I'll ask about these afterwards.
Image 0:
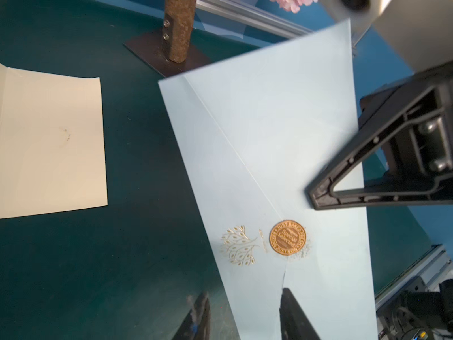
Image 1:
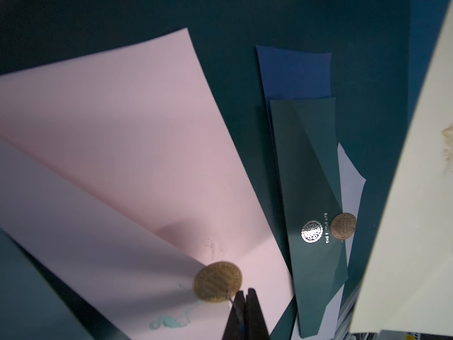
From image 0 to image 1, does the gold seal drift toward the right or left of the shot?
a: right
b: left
b
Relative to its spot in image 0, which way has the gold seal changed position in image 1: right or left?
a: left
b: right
a
